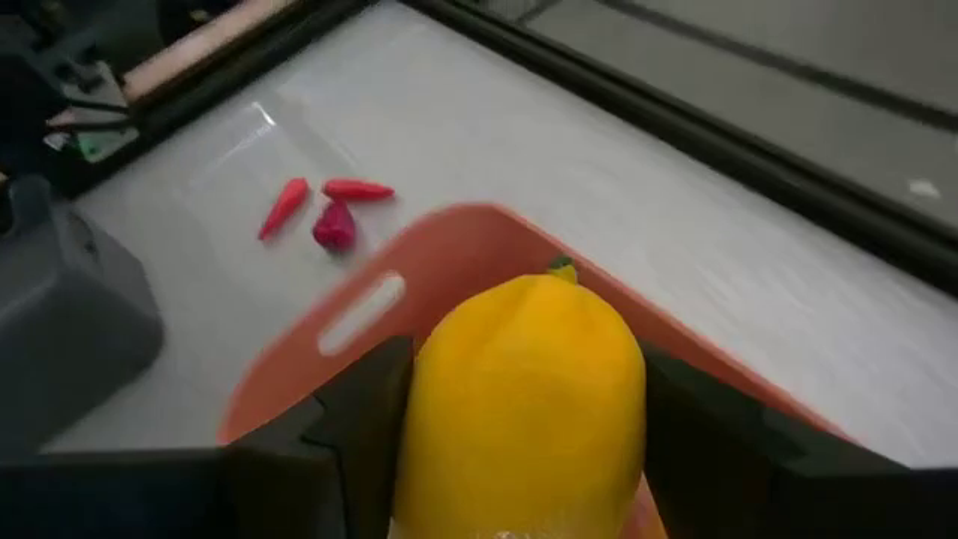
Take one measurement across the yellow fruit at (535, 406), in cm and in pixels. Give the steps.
True span ≈ 4.2 cm
Opposite edges: (409, 406), (644, 406)
Span in pixels = 644 - 409 = 235 px
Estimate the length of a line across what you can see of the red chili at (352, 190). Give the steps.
True span ≈ 5.0 cm
Opposite edges: (322, 190), (392, 190)
Span in pixels = 392 - 322 = 70 px
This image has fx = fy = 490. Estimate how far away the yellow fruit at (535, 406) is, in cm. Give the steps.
Depth = focal length · true span / span in pixels = 490 · 4.2 / 235 = 8.8 cm
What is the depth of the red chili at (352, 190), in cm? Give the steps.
Depth = focal length · true span / span in pixels = 490 · 5.0 / 70 = 35.0 cm
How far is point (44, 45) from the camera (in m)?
0.46
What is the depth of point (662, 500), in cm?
8.8
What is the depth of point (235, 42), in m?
0.49
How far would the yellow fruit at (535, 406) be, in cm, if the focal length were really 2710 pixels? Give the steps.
Depth = focal length · true span / span in pixels = 2710 · 4.2 / 235 = 48.4 cm
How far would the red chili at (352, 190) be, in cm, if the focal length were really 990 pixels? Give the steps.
Depth = focal length · true span / span in pixels = 990 · 5.0 / 70 = 70.7 cm
